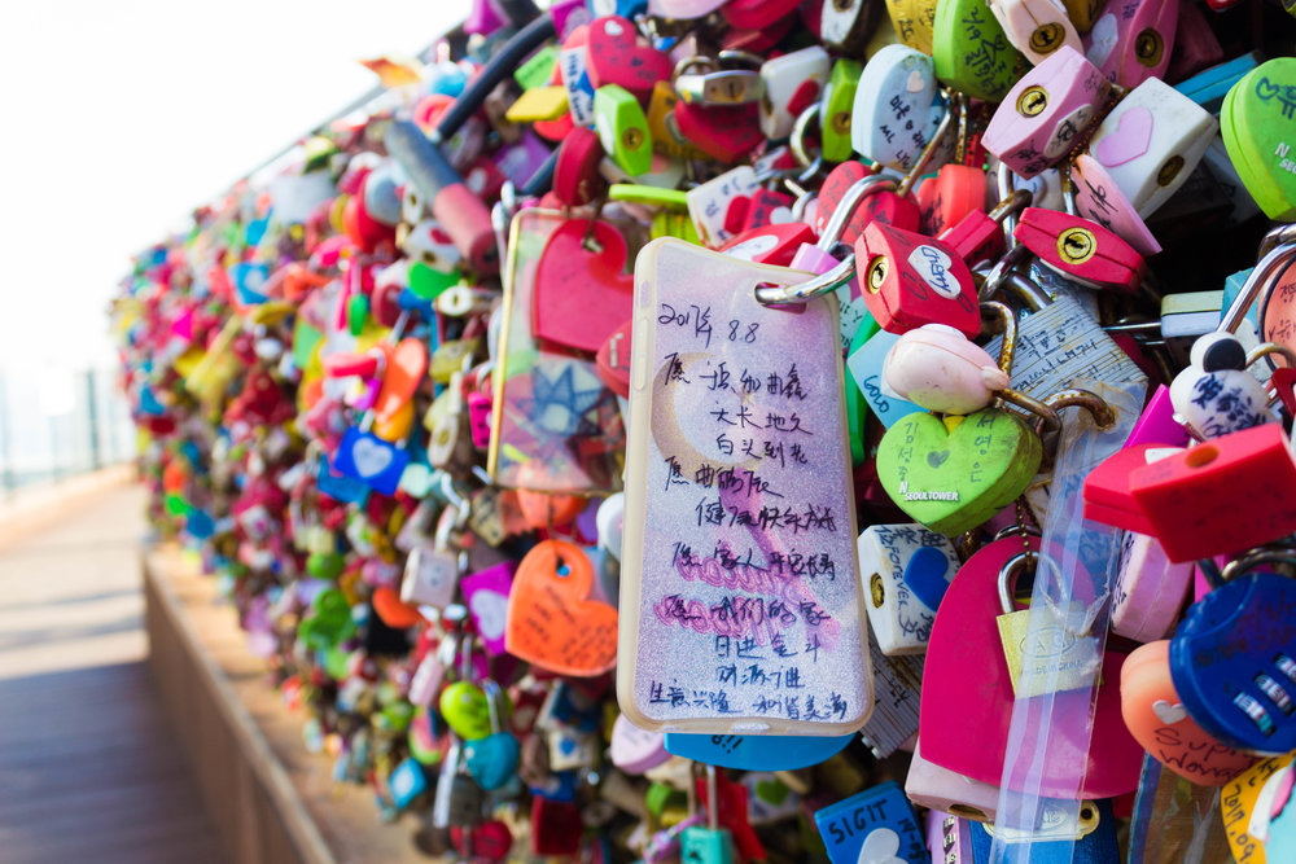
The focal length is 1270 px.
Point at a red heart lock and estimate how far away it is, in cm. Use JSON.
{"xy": [989, 696], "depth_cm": 37.7}
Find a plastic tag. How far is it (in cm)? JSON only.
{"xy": [738, 511], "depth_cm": 39.4}
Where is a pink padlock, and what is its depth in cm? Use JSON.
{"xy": [1046, 113], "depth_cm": 38.6}
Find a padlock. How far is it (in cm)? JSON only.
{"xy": [1172, 722], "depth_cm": 31.7}
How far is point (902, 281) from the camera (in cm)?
35.8
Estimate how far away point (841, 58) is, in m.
0.498
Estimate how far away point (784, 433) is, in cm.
40.4
